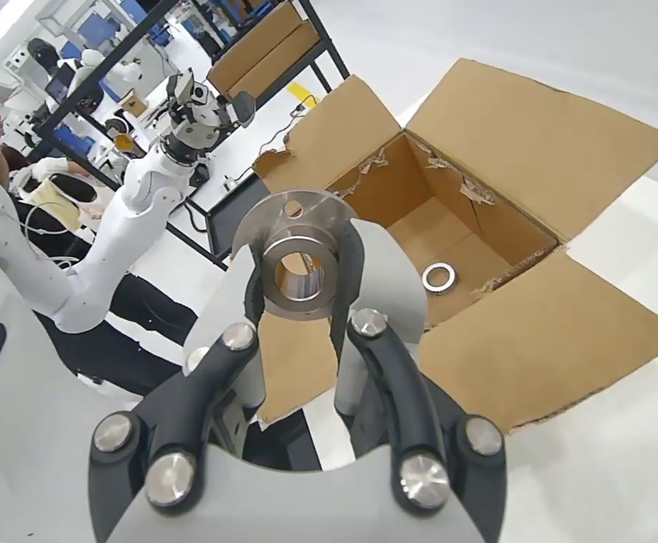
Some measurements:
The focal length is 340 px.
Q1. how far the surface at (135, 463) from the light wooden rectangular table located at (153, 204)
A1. I don't see a light wooden rectangular table.

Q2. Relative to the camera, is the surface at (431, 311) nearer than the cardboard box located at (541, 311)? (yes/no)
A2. No.

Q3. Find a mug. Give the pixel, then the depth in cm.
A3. I can't see the mug here.

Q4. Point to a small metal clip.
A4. I don't see the small metal clip anywhere in the frame.

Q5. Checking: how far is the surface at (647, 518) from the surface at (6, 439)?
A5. 59.8 centimeters.

